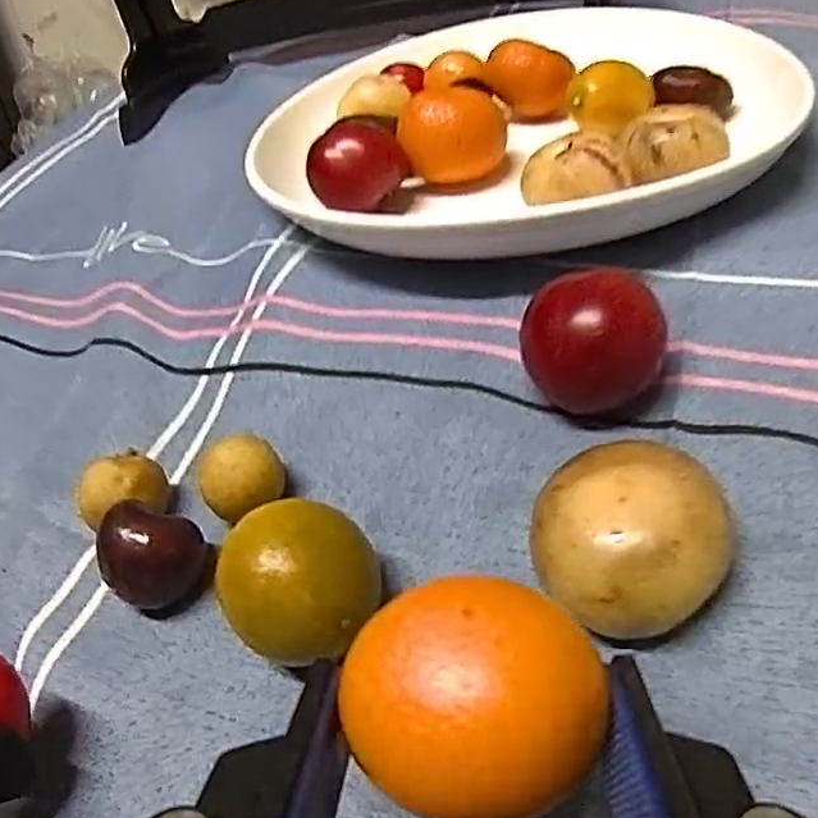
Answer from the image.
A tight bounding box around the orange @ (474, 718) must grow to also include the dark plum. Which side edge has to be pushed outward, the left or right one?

Left

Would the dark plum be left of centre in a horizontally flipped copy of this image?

No

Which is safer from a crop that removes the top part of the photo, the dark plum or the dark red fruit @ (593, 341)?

The dark plum

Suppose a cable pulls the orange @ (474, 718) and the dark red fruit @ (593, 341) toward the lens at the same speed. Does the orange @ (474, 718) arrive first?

Yes

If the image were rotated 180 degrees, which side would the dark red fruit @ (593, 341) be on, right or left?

Left

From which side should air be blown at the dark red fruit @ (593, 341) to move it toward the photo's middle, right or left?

Right

